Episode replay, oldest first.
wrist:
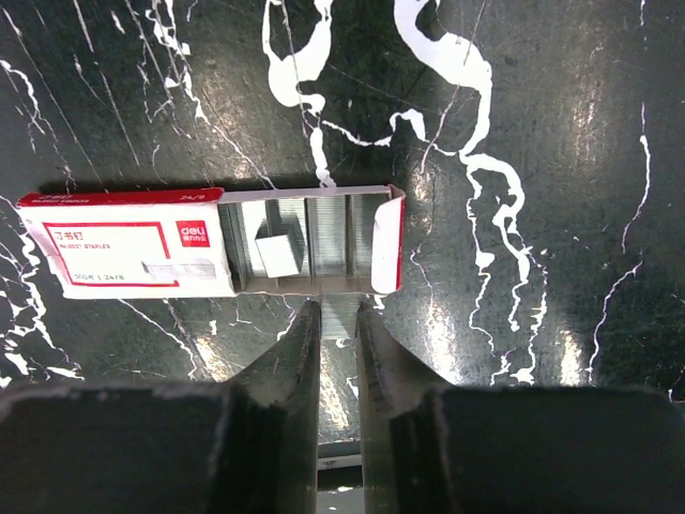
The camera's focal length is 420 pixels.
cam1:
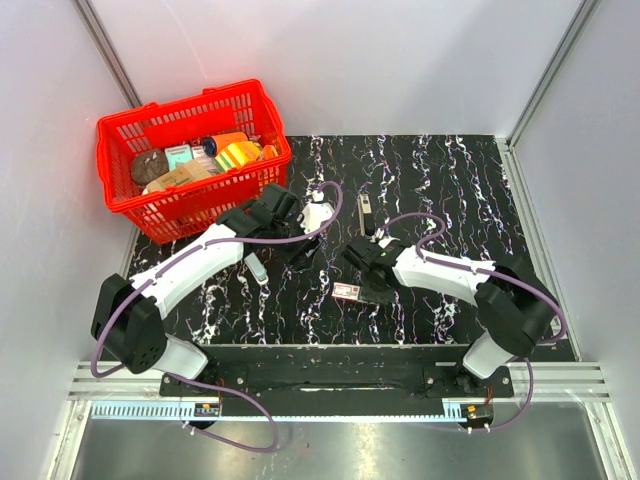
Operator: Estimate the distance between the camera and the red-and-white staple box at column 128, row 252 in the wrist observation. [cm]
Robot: 14.5
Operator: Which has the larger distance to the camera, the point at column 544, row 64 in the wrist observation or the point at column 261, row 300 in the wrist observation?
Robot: point at column 261, row 300 in the wrist observation
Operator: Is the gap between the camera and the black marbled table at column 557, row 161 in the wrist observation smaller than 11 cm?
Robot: no
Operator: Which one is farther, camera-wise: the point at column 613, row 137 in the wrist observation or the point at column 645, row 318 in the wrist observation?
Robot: point at column 645, row 318 in the wrist observation
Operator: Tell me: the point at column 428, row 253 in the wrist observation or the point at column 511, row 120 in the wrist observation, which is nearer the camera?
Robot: point at column 511, row 120 in the wrist observation
